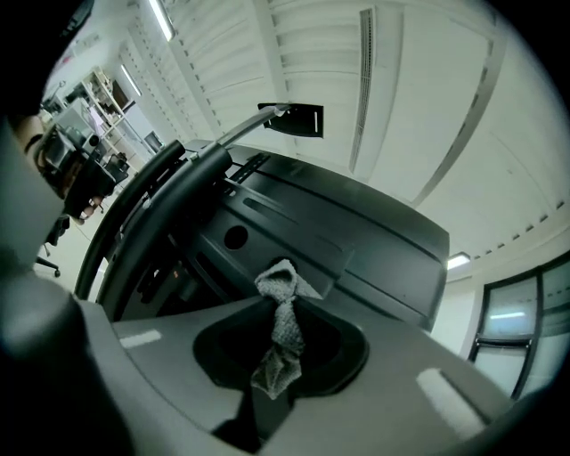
From the viewpoint of this photo, the spot at 318,116 is 32.7 cm away.
The spot at 229,183 appears at a camera distance of 18.6 cm.
The spot at 379,211 lies at roughly 24.3 cm from the camera.
The spot at 353,118 is at a depth of 101.6 cm.
By my estimate, the spot at 221,180 is 19.3 cm from the camera.
